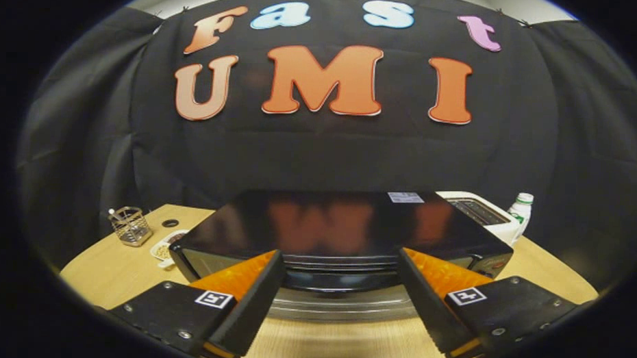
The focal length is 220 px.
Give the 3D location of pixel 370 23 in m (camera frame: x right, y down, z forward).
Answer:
(0.145, -0.555, 0.504)

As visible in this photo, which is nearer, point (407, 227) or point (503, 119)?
point (407, 227)

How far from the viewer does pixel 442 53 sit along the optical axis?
0.506 metres

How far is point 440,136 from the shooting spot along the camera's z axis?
593 millimetres

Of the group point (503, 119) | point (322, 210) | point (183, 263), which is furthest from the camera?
point (503, 119)

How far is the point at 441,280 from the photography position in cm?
9.1

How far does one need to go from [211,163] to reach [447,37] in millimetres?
969

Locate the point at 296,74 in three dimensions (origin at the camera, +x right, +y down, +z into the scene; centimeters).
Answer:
(-7.5, -35.9, 59.2)

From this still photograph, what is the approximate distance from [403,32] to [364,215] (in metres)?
0.664

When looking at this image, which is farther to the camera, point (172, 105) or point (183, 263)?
point (172, 105)

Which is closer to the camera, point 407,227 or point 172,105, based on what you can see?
point 407,227

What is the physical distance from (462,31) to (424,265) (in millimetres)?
857

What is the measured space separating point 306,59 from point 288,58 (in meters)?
0.060

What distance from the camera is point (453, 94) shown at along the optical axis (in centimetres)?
54.7

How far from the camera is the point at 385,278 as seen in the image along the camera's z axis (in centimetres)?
15.4

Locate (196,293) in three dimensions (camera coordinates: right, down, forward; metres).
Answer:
(-0.058, 0.060, 0.076)

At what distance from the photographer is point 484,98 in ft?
1.741

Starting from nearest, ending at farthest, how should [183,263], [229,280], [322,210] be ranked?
[229,280]
[183,263]
[322,210]

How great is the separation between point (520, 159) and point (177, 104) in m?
1.341

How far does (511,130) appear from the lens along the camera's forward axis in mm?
539

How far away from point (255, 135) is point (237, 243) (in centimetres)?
54.6

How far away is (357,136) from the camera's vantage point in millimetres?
629

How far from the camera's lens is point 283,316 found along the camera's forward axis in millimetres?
223
